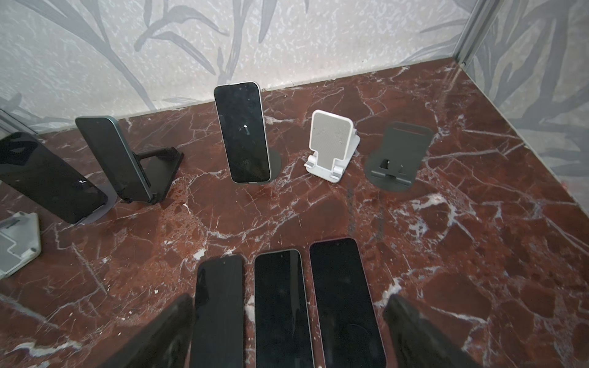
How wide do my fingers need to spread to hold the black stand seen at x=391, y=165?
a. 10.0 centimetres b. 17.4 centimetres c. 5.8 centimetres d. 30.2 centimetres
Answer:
c
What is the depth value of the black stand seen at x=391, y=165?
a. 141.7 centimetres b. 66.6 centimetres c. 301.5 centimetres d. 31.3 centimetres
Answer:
d
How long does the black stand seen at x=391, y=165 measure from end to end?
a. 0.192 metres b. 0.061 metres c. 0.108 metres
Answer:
c
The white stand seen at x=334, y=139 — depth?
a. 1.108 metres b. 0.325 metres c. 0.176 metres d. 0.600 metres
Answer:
b
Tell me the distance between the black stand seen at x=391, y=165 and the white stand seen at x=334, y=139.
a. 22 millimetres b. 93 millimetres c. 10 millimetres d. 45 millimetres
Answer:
b
